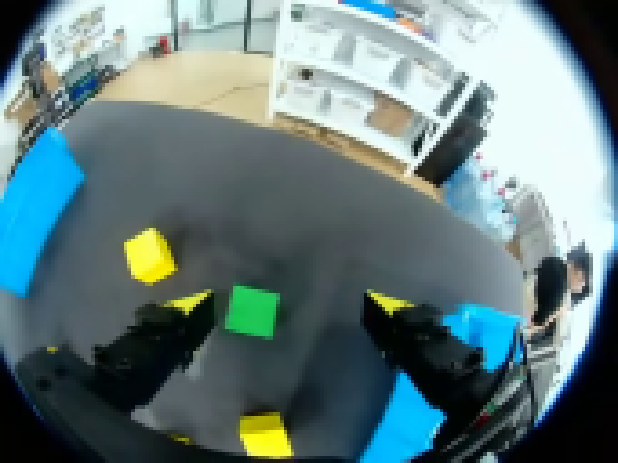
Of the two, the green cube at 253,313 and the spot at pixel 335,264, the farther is the spot at pixel 335,264.
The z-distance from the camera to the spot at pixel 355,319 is fifteen centimetres.
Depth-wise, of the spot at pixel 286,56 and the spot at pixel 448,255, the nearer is the spot at pixel 448,255.
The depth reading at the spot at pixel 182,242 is sixteen centimetres.
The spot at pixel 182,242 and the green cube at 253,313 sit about nine centimetres from each other.
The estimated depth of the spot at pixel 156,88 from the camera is one hundred fifty-three centimetres.
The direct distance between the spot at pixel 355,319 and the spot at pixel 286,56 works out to one hundred thirty-four centimetres.
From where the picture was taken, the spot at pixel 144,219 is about sixteen centimetres away.
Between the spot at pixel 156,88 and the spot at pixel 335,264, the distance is two hundred sixty-eight centimetres.
